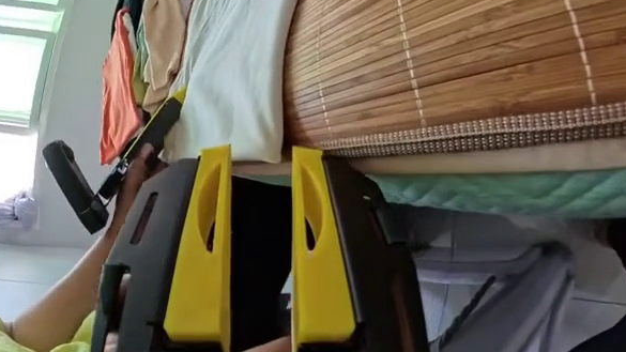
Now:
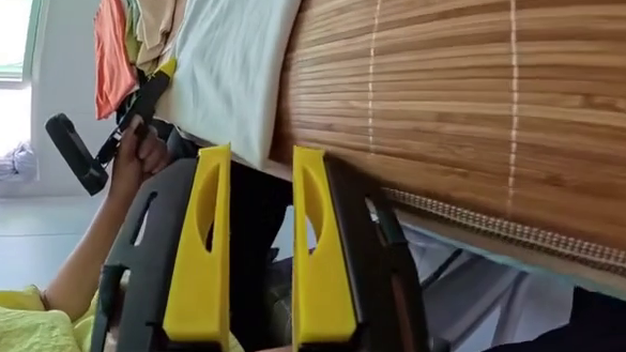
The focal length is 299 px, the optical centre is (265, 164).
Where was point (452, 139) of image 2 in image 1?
[505, 31]
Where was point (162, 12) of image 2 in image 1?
[170, 54]
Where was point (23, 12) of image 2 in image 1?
[33, 60]
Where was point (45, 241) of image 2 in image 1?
[36, 288]
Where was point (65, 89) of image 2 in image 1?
[71, 139]
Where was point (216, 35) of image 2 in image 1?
[226, 44]
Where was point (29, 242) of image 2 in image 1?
[22, 288]
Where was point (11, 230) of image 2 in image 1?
[4, 275]
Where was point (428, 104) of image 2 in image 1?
[470, 9]
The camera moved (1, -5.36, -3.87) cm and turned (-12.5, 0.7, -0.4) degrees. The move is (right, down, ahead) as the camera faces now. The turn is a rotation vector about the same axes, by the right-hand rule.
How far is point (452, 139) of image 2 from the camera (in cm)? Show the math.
In image 1: (505, 31)
Lens distortion: too large to triangulate
Estimated depth ≈ 10.9 cm
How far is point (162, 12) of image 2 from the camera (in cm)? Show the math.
In image 1: (170, 54)
Lens distortion: too large to triangulate
Estimated depth ≈ 70.9 cm
